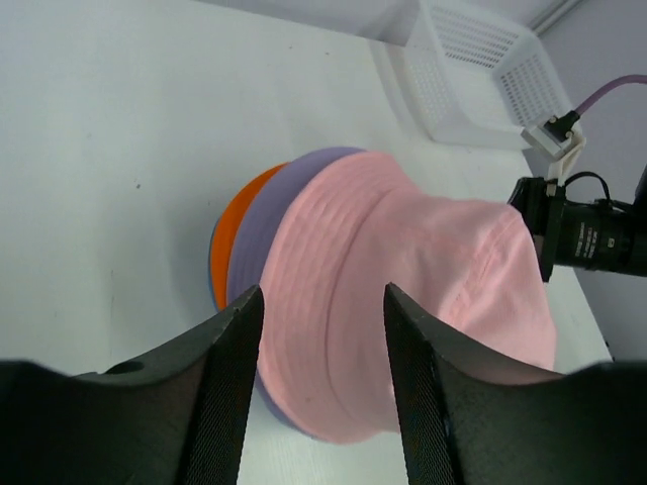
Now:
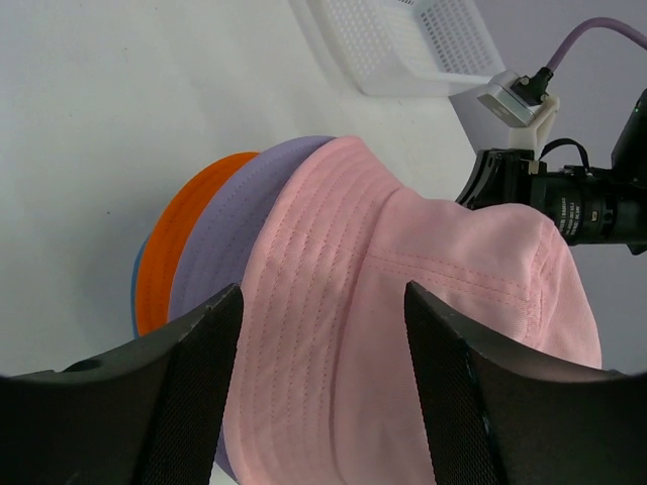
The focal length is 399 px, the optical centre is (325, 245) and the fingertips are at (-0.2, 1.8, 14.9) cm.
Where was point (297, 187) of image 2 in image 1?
[324, 177]
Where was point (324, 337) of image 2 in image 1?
[327, 274]
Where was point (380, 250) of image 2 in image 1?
[375, 218]
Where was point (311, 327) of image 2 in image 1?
[320, 265]
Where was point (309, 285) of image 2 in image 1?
[323, 233]
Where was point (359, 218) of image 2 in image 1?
[366, 199]
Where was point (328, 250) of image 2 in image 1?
[339, 214]
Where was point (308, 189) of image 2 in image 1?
[333, 179]
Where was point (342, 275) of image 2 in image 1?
[346, 232]
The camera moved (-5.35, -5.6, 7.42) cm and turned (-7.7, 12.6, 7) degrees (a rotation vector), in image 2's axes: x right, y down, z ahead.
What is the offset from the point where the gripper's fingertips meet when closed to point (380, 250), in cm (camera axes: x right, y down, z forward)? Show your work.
Same point in image 1: (375, 218)
Lens distortion: small
Without the rotation = (375, 218) rotated by (7.7, -12.6, -7) degrees = (280, 163)
Disparity in x = 280 − 380 = -100 px
Pixels from centre = 280 − 325 = -45 px
Depth = (focal length × move right − pixels from centre × move ahead) / disparity = (399 × (-5.35) − (-45) × 7.42) / (-100) = (-2134.65 − (-333.9)) / (-100) = -1800.75 / (-100) = 18.0 cm
Right of the camera = (x − centre x) × depth / focal length = (380 − 325) × 18.0 / 399 = 2.5 cm
Down from the camera = (y − centre y) × depth / focal length = (250 − 245) × 18.0 / 399 = 0.2 cm
Offset = (right, down, depth) − fingertips = (2.5, 0.2, 18.0) − (-0.2, 1.8, 14.9) = (2.7, -1.6, 3.1) cm
Would closing now pinch that exact spot? no
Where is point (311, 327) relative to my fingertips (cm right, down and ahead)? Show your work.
Same point in image 1: (320, 265)
Lens distortion: small
Without the rotation = (320, 265) rotated by (7.7, -12.6, -7) degrees = (230, 217)
Disparity in y = 217 − 327 = -110 px
Pixels from centre = 217 − 245 = -28 px
Depth = (focal length × move down − pixels from centre × move ahead) / disparity = (399 × (-5.6) − (-28) × 7.42) / (-110) = (-2234.4 − (-207.76)) / (-110) = -2026.64 / (-110) = 18.4 cm
Right of the camera = (x − centre x) × depth / focal length = (311 − 325) × 18.4 / 399 = -0.6 cm
Down from the camera = (y − centre y) × depth / focal length = (327 − 245) × 18.4 / 399 = 3.8 cm
Offset = (right, down, depth) − fingertips = (-0.6, 3.8, 18.4) − (-0.2, 1.8, 14.9) = (-0.4, 2.0, 3.5) cm
Would closing now pinch that exact spot? no
